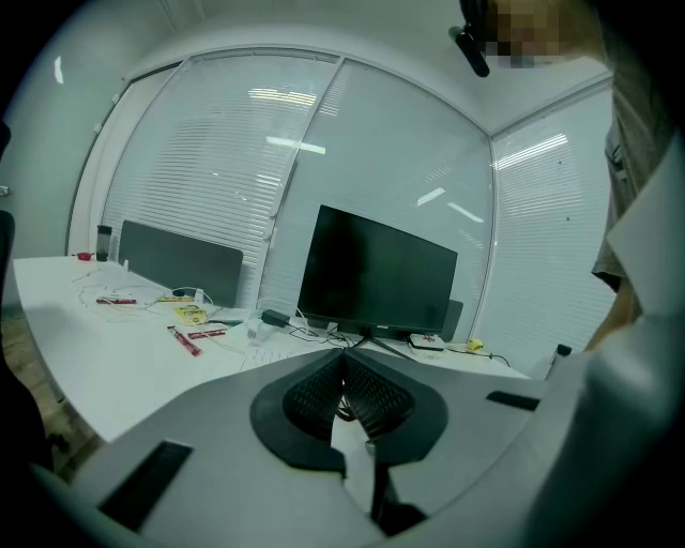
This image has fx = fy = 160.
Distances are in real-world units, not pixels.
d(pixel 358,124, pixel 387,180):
0.338 meters.
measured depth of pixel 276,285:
0.636 meters.
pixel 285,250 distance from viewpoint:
0.633 meters.
